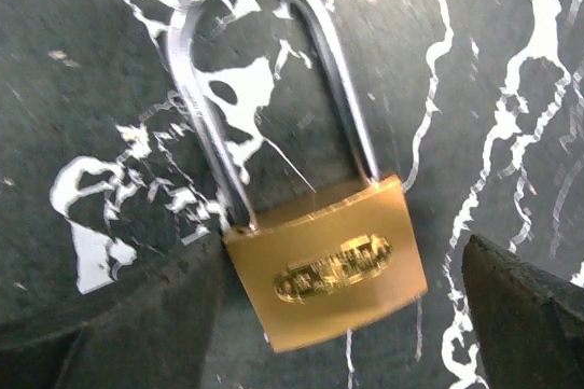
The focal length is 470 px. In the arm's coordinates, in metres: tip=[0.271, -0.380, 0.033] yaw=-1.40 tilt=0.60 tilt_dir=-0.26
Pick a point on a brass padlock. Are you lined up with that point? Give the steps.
Brass padlock: at (328, 259)
Spot straight below the gripper: (341, 244)
Offset right in the picture ≈ -0.006 m
Offset up in the picture ≈ -0.001 m
Picture right, in the arm's axes = (cos(yaw), sin(yaw)) = (cos(-1.40), sin(-1.40)) = (0.170, -0.985)
Picture up, in the arm's axes = (-sin(yaw), cos(yaw)) = (0.985, 0.170)
Move = offset right × picture right + offset up × picture up = -0.006 × (0.170, -0.985) + (-0.001) × (0.985, 0.170) = (-0.002, 0.006) m
Goal = tip + move = (0.271, -0.380) + (-0.002, 0.006) = (0.269, -0.374) m
Distance to move = √((-0.002)² + 0.006²) = 0.006 m
Lined up (within 0.02 m)? 0.006 < 0.02, so yes
